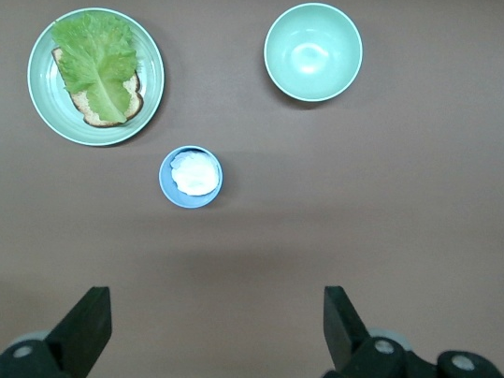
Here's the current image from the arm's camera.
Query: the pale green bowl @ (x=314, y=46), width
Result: 136 mm
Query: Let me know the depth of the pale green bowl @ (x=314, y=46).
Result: 534 mm
